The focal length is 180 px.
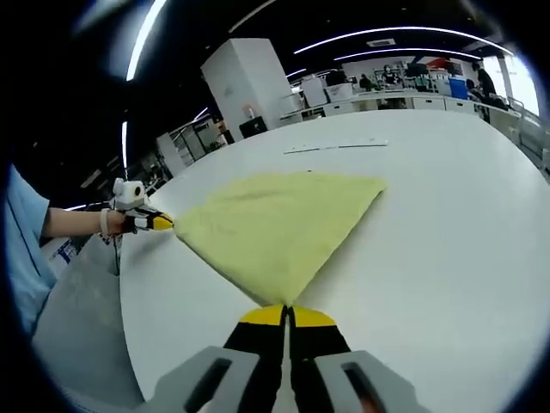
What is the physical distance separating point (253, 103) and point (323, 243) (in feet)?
9.81

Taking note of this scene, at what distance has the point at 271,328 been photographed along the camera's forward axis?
82 mm

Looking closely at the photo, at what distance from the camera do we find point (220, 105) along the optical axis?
8.980 feet

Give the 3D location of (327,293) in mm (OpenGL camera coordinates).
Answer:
(34, -58, -133)

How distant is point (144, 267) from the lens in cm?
28.7

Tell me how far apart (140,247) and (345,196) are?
52.6 centimetres

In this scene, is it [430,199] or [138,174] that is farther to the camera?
[138,174]

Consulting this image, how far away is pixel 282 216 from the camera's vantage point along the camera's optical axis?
223 millimetres

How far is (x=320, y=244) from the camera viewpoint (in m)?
0.16

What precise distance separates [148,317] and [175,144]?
6.14m

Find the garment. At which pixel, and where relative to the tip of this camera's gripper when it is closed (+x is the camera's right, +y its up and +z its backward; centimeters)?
(275, 228), offset (-2.2, 4.7, -8.0)

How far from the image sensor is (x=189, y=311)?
16.3cm

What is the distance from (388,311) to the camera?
0.10m

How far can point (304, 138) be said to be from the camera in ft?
1.98

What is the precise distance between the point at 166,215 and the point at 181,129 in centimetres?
606.2

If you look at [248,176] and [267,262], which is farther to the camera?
[248,176]

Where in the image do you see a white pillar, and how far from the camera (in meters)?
(249,82), 2.166 meters

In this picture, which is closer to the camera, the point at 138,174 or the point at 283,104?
the point at 283,104

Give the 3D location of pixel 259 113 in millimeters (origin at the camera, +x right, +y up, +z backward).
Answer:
(-391, 1702, -2488)
